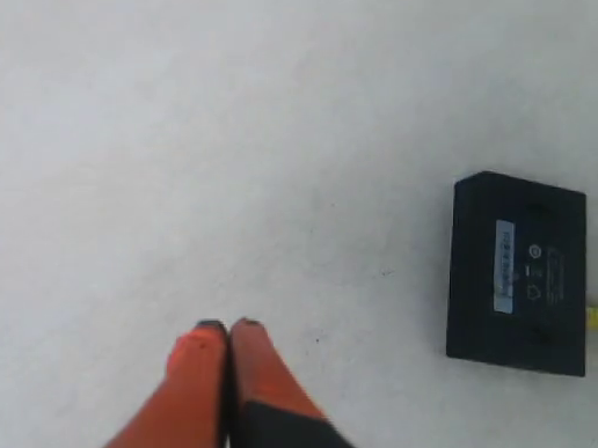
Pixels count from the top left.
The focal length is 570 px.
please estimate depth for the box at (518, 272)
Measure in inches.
Approximately 9.6 in
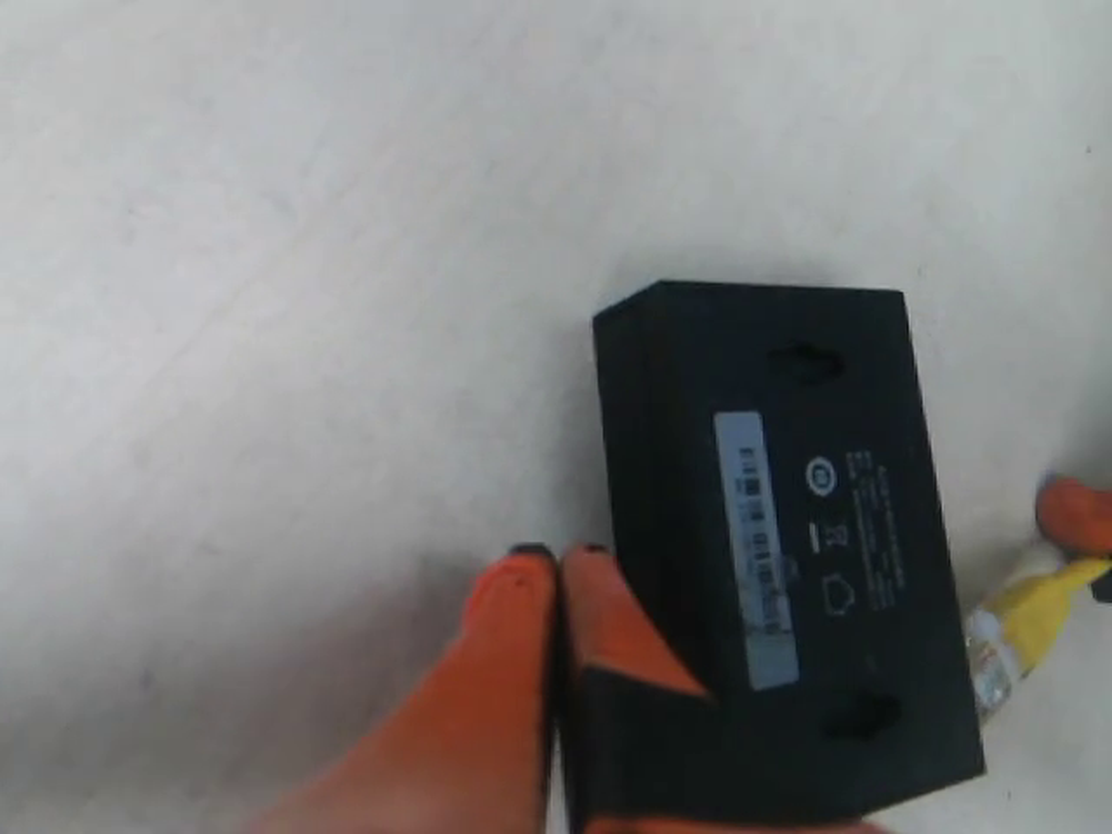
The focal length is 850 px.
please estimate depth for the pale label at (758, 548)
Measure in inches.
Approximately 4.7 in
